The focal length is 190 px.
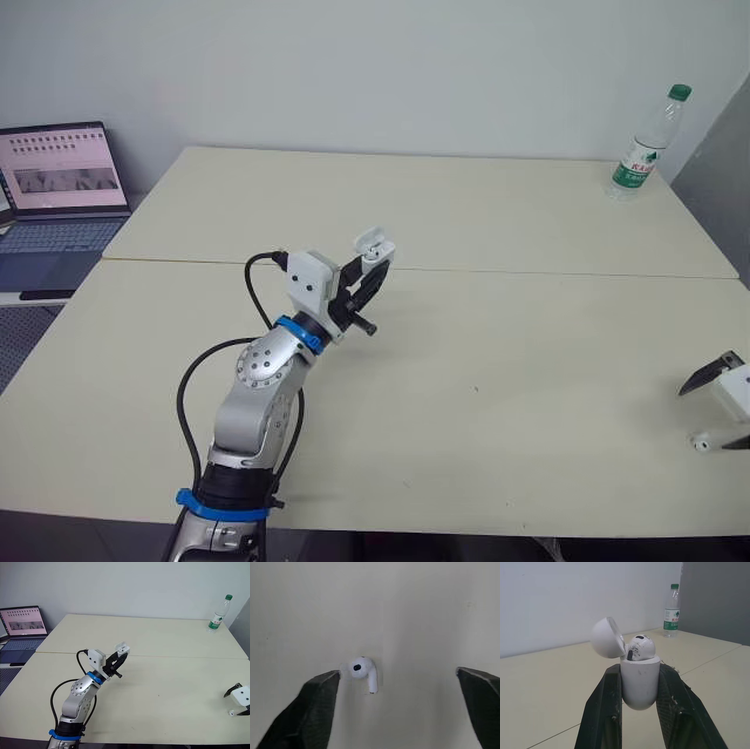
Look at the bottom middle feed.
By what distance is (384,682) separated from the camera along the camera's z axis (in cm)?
12.7

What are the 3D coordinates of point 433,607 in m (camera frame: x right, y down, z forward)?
(0.038, -0.032, 0.121)

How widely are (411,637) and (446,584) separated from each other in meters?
0.041

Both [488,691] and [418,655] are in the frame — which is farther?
[418,655]

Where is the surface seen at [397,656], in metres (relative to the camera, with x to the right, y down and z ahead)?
(0.015, 0.001, 0.126)

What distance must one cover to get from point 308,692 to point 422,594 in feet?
0.302

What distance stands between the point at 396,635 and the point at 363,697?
0.155 ft

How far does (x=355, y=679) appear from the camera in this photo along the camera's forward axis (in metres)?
0.127

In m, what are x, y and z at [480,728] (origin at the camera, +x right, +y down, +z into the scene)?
(0.045, 0.031, 0.077)

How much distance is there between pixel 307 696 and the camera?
70mm

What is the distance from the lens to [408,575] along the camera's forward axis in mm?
121

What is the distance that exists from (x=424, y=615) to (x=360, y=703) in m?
0.073

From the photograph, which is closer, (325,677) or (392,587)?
(325,677)

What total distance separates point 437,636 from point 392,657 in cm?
3.3

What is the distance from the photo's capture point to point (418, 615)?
123 millimetres

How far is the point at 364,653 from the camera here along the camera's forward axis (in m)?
0.127

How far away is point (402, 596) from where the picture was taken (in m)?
0.123

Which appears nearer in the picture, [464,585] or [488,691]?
[488,691]

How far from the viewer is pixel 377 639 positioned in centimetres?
12.6

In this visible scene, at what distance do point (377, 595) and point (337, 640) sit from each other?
41 millimetres

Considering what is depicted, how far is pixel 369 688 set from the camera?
0.127 m
